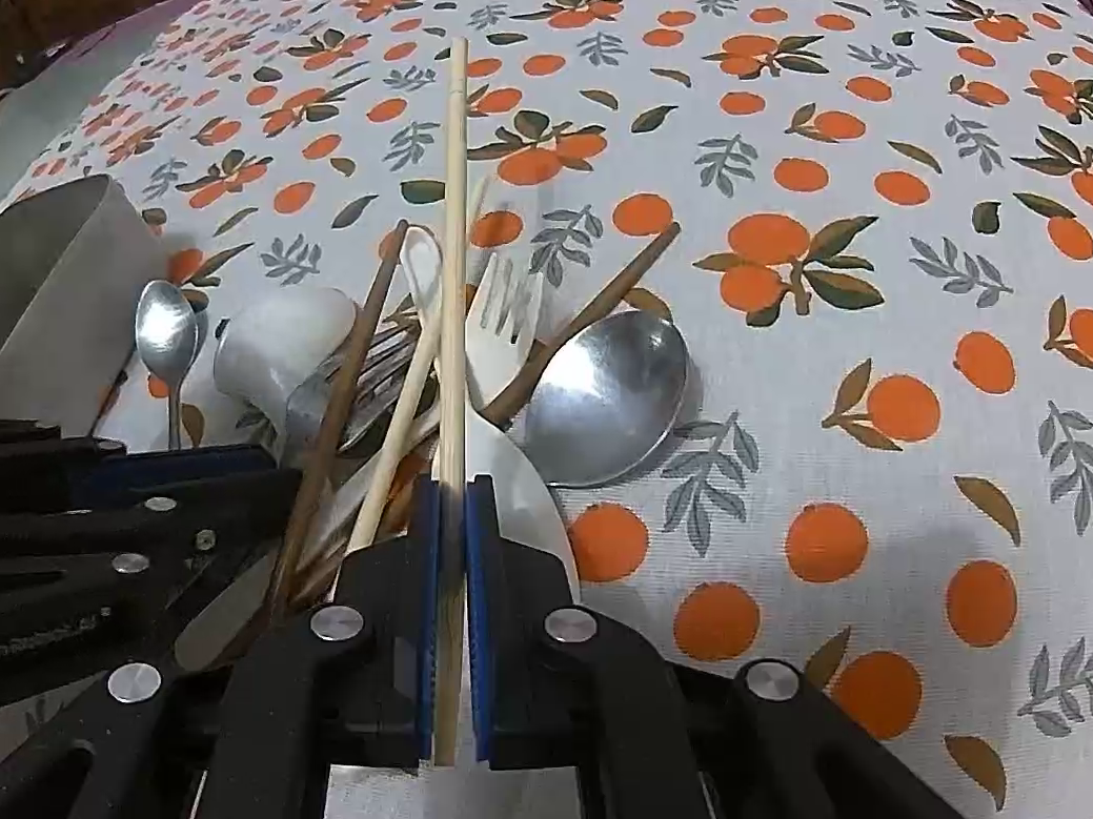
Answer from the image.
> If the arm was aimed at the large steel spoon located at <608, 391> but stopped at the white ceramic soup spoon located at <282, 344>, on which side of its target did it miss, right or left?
left
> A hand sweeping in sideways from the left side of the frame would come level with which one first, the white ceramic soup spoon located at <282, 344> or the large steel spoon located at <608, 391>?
the white ceramic soup spoon
